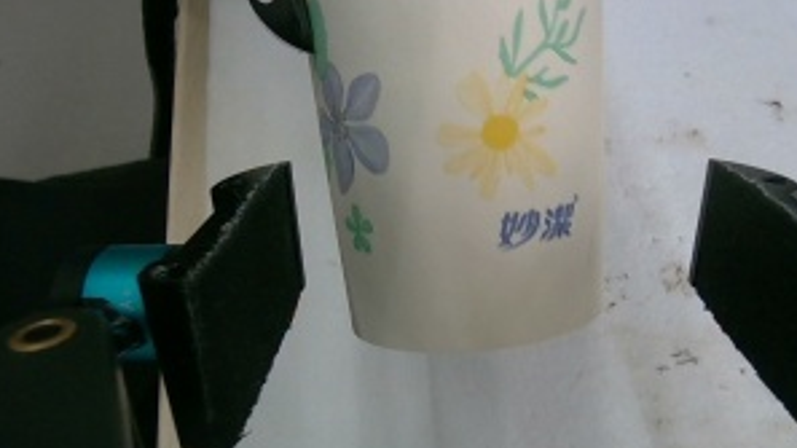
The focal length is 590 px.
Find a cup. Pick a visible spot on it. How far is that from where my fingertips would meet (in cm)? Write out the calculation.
Where the fingertips would meet: pixel (496, 264), depth ≈ 11.2 cm
Cup: pixel (460, 138), depth ≈ 8.5 cm
Ahead = object depth - fingertip depth = 8.5 - 11.2 = -2.7 cm
Right of the fingertips ≈ -0.7 cm
Down from the fingertips ≈ -2.0 cm
Distance = √(ahead² + right² + down²) = √((-2.7)² + (-0.7)² + (-2.0)²) = 3.4 cm
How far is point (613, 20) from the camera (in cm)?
29.9
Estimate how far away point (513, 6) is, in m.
0.08
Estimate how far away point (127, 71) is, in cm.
104.7
